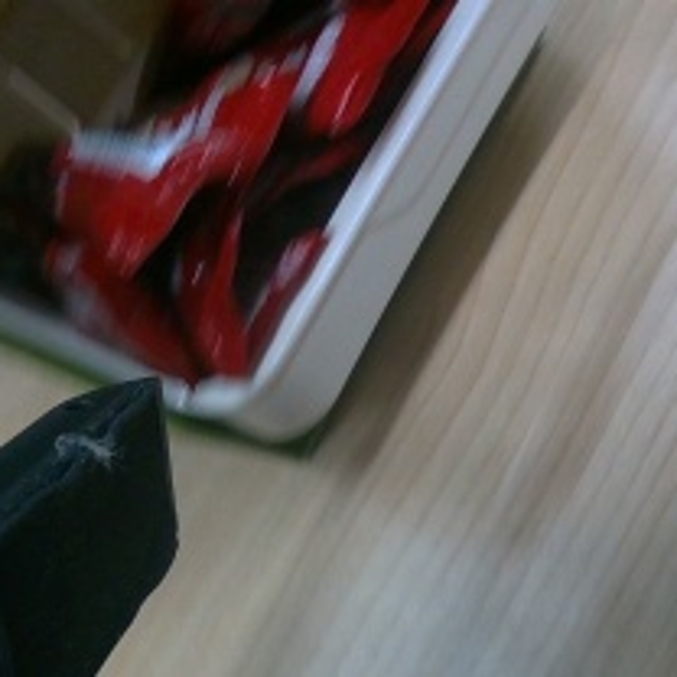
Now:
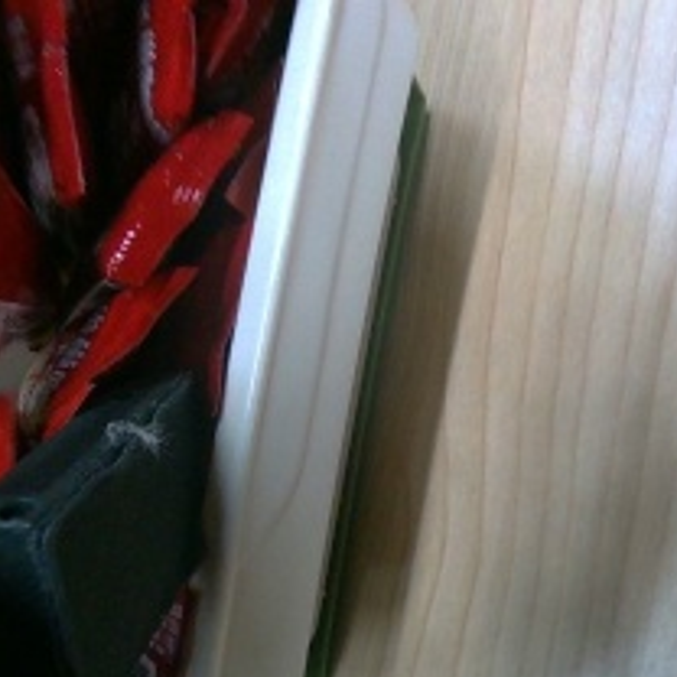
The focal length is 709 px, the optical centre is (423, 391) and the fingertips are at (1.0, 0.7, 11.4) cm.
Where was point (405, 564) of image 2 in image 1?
[415, 367]
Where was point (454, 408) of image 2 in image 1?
[494, 256]
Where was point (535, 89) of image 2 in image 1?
[633, 47]
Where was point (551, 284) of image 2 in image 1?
[598, 188]
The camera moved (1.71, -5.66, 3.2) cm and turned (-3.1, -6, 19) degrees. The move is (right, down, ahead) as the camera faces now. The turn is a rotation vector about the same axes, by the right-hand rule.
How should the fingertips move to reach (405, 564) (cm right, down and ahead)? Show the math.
Same point in image 1: (415, 367)
Lens distortion: small
Corrected for the turn = (415, 367) rotated by (3.1, 6, -19) degrees = (474, 321)
Shift in y = 321 - 564 = -243 px
Pixels from centre = 321 - 391 = -70 px
Depth = (focal length · move down - pixels from centre · move ahead) / shift = (709 · (-5.66) - (-70) · 3.2) / (-243) = (-4012.94 - (-224)) / (-243) = -3788.94 / (-243) = 15.6 cm
Right of the camera = (x - centre x) · depth / focal length = (405 - 423) · 15.6 / 709 = -0.4 cm
Down from the camera = (y - centre y) · depth / focal length = (564 - 391) · 15.6 / 709 = 3.8 cm
Offset = (right, down, depth) - fingertips = (-0.4, 3.8, 15.6) - (1.0, 0.7, 11.4) = (-1.4, 3.1, 4.2) cm
Between the fingers? no
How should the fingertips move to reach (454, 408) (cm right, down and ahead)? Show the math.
Same point in image 1: (494, 256)
Lens distortion: small
Corrected for the turn = (494, 256) rotated by (3.1, 6, -19) degrees = (514, 186)
Shift in y = 186 - 408 = -222 px
Pixels from centre = 186 - 391 = -205 px
Depth = (focal length · move down - pixels from centre · move ahead) / shift = (709 · (-5.66) - (-205) · 3.2) / (-222) = (-4012.94 - (-656)) / (-222) = -3356.94 / (-222) = 15.1 cm
Right of the camera = (x - centre x) · depth / focal length = (454 - 423) · 15.1 / 709 = 0.7 cm
Down from the camera = (y - centre y) · depth / focal length = (408 - 391) · 15.1 / 709 = 0.4 cm
Offset = (right, down, depth) - fingertips = (0.7, 0.4, 15.1) - (1.0, 0.7, 11.4) = (-0.3, -0.3, 3.7) cm
Between the fingers? no
